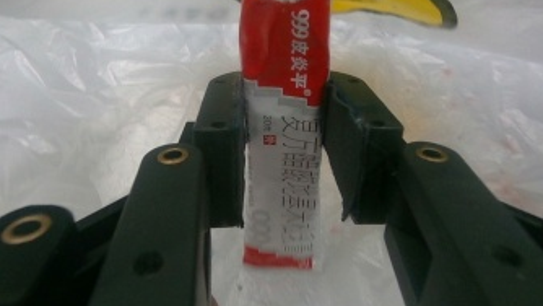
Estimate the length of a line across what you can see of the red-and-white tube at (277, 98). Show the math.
Real span ~ 2.2 cm
Edge pixels: (246, 98), (321, 99)
Apparent span = sqrt((321 - 246)**2 + (99 - 98)**2) = 75 px
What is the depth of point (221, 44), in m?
0.230
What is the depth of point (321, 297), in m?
0.143
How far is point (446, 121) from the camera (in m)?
0.198
